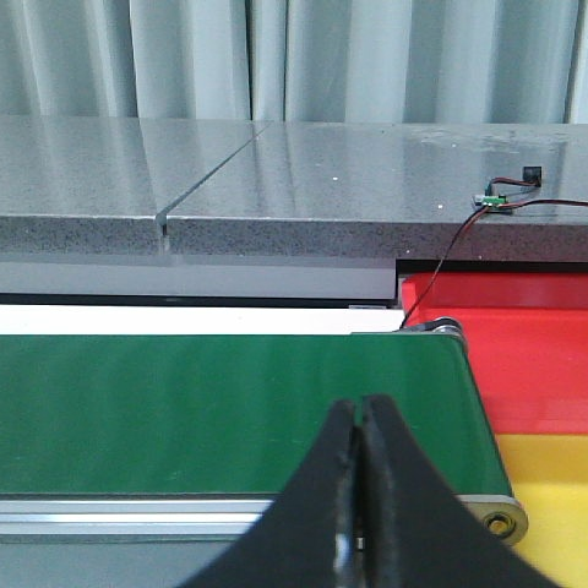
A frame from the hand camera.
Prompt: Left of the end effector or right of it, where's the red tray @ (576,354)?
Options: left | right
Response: right

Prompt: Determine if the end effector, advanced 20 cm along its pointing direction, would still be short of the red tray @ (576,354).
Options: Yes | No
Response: Yes

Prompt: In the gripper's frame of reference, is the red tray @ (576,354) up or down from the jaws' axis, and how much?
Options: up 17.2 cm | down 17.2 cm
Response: down 17.2 cm

